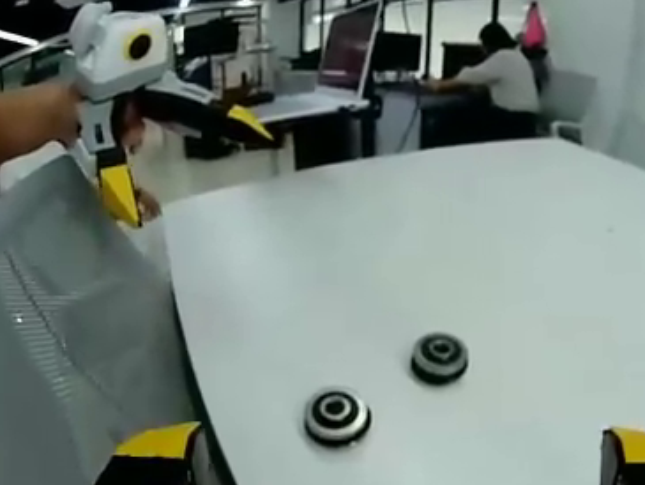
Q: is the camera less than 6.7 m away from pixel (426,2)
Answer yes or no.
A: Yes.
Q: Estimate the camera's range to pixel (467,436). I need it in m.
A: 0.21 m.
Q: What's the range from the camera to pixel (539,114)? I need it in m.
A: 2.09 m.
